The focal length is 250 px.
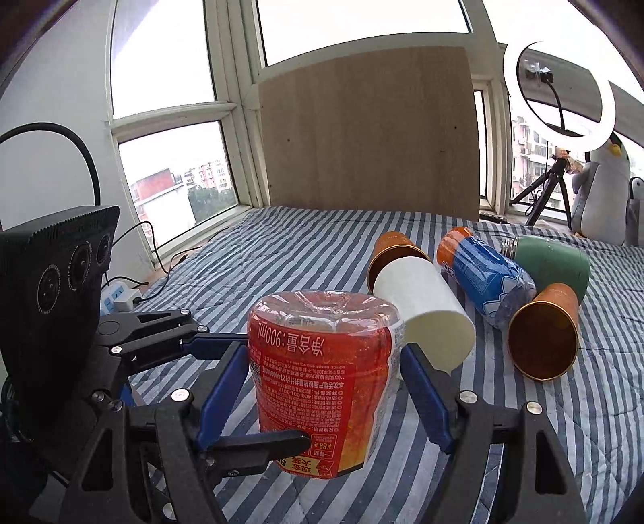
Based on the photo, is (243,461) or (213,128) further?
(213,128)

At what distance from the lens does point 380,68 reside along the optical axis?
0.39 m

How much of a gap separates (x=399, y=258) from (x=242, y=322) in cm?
19.0

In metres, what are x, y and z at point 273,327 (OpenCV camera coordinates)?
(-0.020, 0.020, 0.100)

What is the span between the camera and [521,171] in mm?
420

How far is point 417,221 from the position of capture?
1.512 feet

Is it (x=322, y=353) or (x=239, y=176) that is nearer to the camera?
(x=322, y=353)

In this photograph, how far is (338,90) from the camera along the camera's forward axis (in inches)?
18.13

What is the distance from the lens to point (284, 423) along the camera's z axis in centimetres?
9.9

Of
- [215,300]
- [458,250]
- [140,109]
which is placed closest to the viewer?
[458,250]

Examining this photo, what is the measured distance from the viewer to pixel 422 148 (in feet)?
1.46

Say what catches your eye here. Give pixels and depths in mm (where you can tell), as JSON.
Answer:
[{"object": "cardboard board", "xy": [366, 137], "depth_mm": 490}, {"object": "green flask", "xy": [556, 266]}, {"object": "blue-labelled bottle", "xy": [483, 278], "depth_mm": 205}, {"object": "white paper cup", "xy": [423, 314], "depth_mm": 151}]

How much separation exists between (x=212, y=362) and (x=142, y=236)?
0.44 m

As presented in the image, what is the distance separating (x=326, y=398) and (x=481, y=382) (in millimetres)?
151

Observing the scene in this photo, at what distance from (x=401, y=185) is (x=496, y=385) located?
0.46 m

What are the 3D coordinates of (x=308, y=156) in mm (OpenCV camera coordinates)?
(-37, -311, 580)

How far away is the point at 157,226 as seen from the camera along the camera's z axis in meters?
0.55

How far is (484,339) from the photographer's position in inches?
7.88
